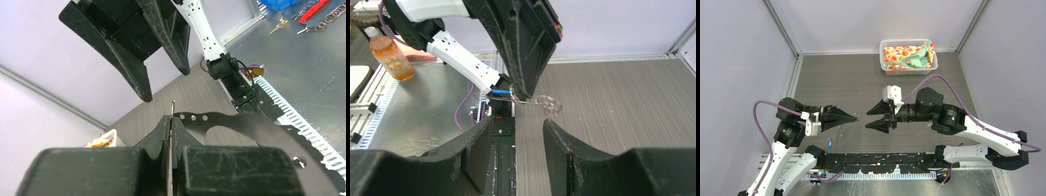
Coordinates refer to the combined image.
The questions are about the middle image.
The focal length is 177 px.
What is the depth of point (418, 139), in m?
0.558
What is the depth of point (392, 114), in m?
0.616
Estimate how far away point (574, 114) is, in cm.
60.0
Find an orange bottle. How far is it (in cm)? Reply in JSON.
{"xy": [391, 55], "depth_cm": 61.0}
